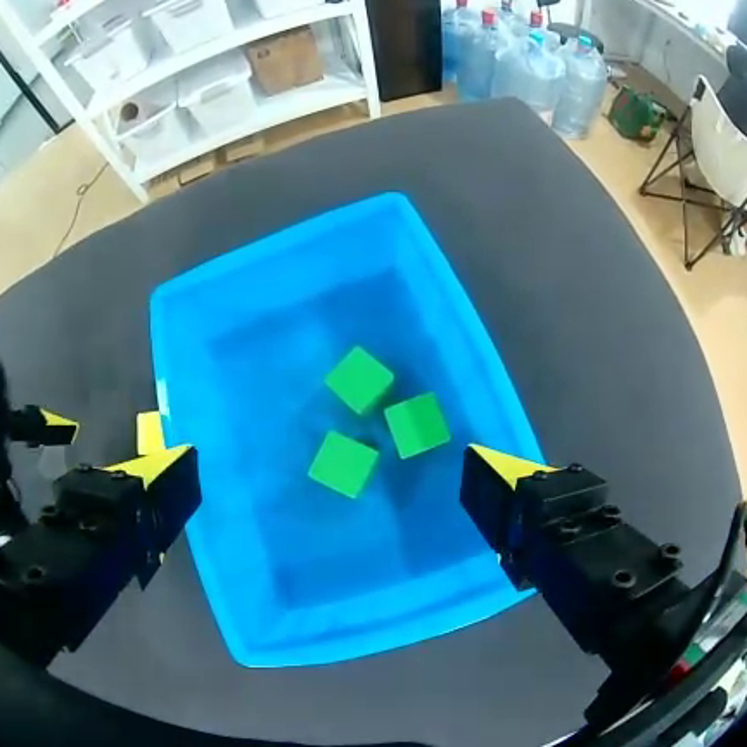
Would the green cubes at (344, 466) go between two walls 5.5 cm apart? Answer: Yes.
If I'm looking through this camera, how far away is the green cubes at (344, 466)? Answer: 186 mm, roughly.
